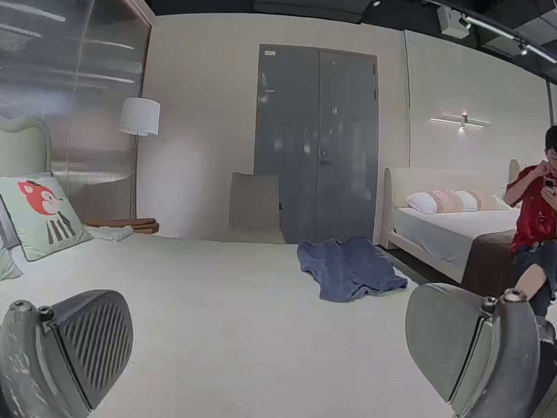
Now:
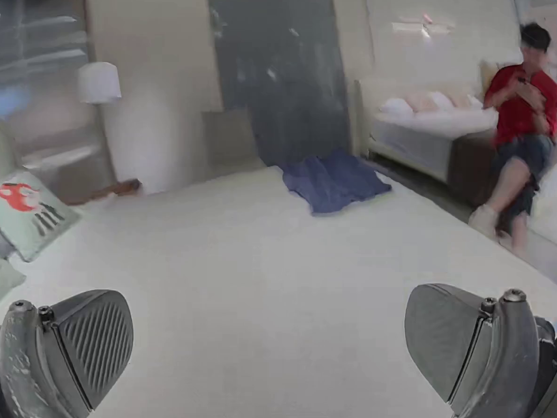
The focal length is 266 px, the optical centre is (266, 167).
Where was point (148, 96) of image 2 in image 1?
[185, 144]
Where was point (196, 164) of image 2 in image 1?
[217, 222]
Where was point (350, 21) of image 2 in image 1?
[391, 109]
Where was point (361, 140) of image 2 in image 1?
[383, 230]
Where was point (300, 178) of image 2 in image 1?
[316, 259]
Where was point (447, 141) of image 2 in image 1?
[468, 240]
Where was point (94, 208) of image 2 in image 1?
[108, 234]
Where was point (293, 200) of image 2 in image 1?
[305, 278]
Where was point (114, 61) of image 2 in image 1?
[159, 100]
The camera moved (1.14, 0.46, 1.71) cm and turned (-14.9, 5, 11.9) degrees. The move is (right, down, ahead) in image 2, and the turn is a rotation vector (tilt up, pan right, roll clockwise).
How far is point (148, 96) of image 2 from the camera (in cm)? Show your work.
Match in image 1: (185, 144)
Lens distortion: too large to triangulate
Depth by eye ≈ 259.7 cm
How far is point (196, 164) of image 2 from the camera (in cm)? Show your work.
Match in image 1: (217, 222)
Lens distortion: small
With the camera's turn undone = (217, 222) rotated by (14.9, -5, -11.9) degrees = (199, 164)
Disparity in x = 199 − 196 = 3 px, too small to triangulate
Depth by eye ≈ 285.5 cm
